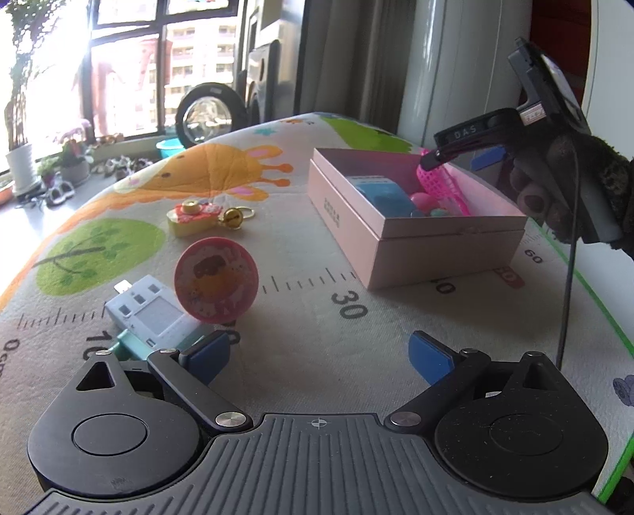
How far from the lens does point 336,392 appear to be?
16.7 centimetres

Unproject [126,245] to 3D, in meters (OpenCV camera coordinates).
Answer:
(-0.199, -0.017, 0.262)

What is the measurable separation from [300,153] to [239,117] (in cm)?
126.1

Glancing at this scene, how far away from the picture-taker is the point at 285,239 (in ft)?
0.987

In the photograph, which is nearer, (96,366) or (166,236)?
(96,366)

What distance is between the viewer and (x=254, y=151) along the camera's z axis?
18.52 inches

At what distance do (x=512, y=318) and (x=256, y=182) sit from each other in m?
0.365

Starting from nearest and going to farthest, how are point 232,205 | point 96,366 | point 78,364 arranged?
point 96,366 → point 78,364 → point 232,205

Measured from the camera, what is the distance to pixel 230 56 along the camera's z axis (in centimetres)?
197.4

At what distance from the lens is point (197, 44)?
180.0 centimetres

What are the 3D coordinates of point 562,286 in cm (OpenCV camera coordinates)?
(30.9, 3.2, 28.2)

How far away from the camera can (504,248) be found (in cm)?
27.7

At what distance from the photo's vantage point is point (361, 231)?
0.798 feet

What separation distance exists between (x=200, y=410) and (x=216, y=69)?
2668 mm

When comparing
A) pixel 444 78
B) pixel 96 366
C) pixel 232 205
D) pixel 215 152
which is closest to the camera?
pixel 96 366

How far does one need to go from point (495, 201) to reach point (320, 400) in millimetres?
296

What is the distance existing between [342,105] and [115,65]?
2210mm

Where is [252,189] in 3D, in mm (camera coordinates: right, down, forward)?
(-90, -98, 394)

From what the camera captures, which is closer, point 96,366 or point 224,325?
point 96,366

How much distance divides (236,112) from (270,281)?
1567mm

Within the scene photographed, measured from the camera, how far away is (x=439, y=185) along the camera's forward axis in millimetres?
362

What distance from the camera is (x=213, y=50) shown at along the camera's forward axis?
6.191ft

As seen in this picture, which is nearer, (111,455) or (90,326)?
(111,455)
